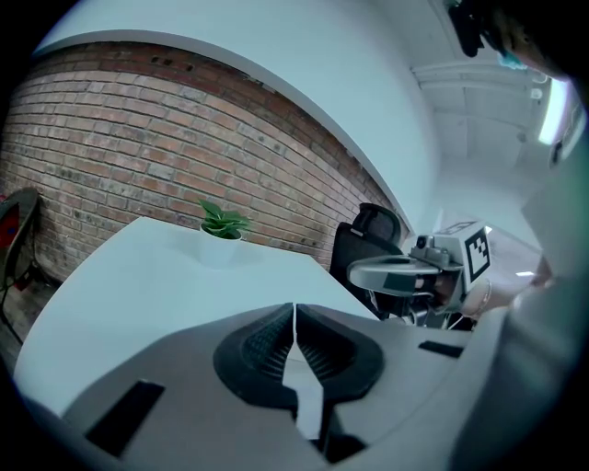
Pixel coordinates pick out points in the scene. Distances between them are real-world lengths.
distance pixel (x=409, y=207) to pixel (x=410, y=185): 0.30 meters
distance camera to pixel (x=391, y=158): 0.86 meters
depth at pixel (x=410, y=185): 1.18 meters
